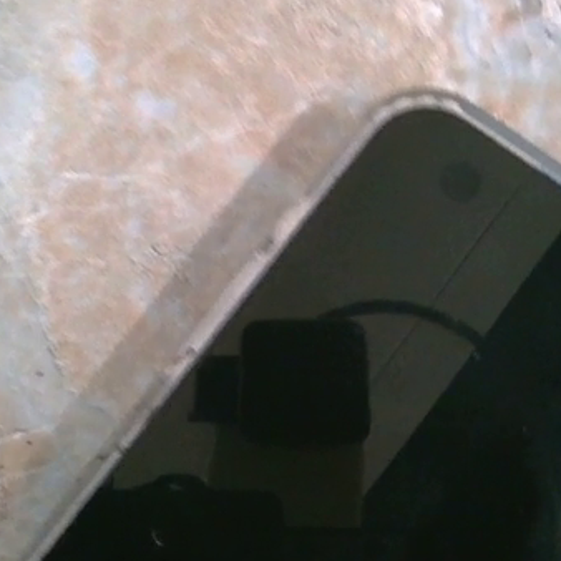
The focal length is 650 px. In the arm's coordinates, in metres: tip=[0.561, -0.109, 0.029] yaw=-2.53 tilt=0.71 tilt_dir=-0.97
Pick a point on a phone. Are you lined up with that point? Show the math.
Phone: at (465, 321)
Going straight down, the gripper lands at: (264, 483)
Gap right in the image ≈ 0.034 m
Gap up in the image ≈ 0.026 m
Image right, in the arm's axes = (cos(yaw), sin(yaw)) = (cos(-2.53), sin(-2.53)) = (-0.819, -0.574)
Image up, in the arm's axes = (-sin(yaw), cos(yaw)) = (0.574, -0.819)
Move = gap right · image right + gap up · image up = 0.034 · (-0.819, -0.574) + 0.026 · (0.574, -0.819) = (-0.013, -0.041) m
Target = tip + move = (0.561, -0.109) + (-0.013, -0.041) = (0.548, -0.150) m
Distance to move = √((-0.013)² + (-0.041)²) = 0.043 m
Lined up (within 0.02 m)? 0.043 ≥ 0.02, so no
